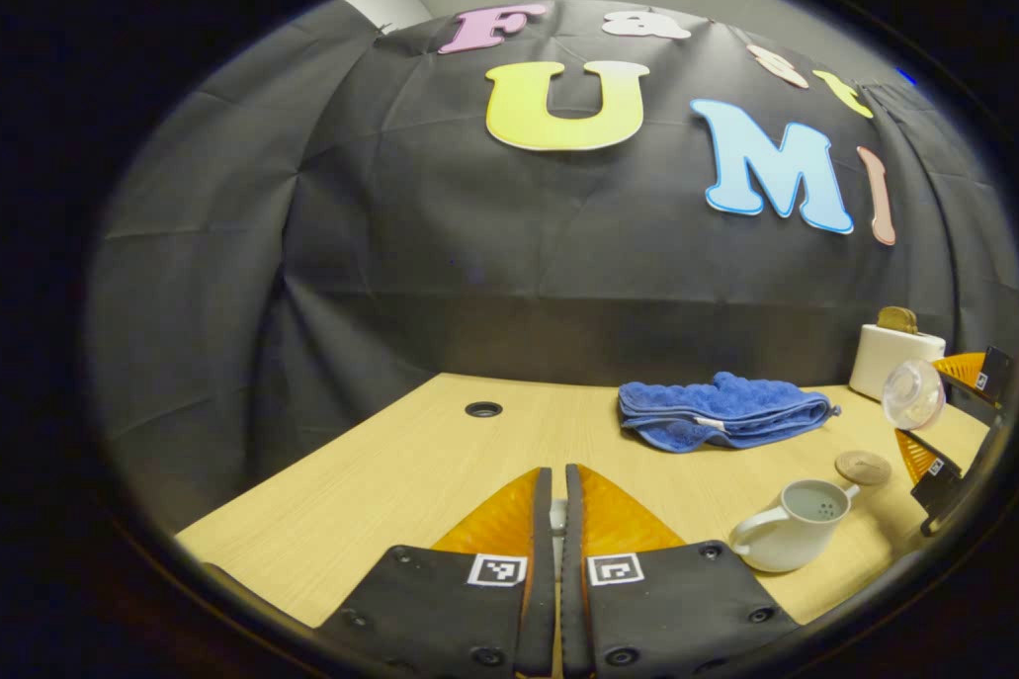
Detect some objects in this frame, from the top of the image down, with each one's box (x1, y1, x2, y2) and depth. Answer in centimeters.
- yellow letter U: [485, 61, 649, 150], 45.8 cm
- blue towel: [619, 372, 840, 453], 38.5 cm

